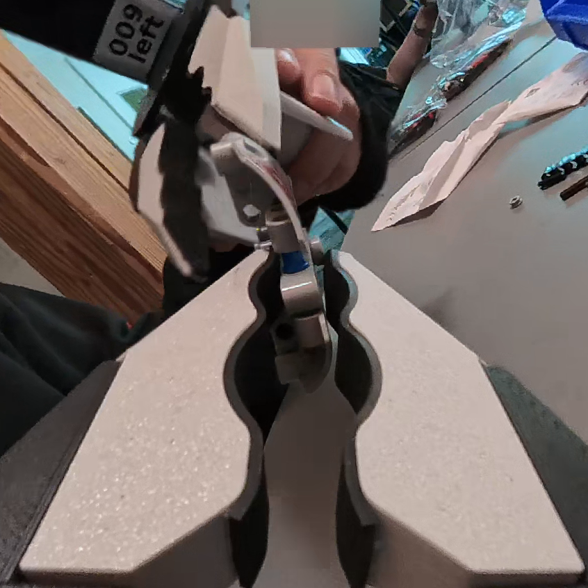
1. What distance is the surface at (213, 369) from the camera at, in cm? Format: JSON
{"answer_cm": 9.2}
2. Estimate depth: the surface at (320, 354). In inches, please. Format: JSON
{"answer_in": 5.0}
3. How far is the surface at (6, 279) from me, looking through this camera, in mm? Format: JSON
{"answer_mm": 2968}
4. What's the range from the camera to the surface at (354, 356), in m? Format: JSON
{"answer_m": 0.100}
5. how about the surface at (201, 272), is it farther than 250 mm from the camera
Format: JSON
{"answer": false}
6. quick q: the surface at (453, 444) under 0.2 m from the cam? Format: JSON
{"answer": true}
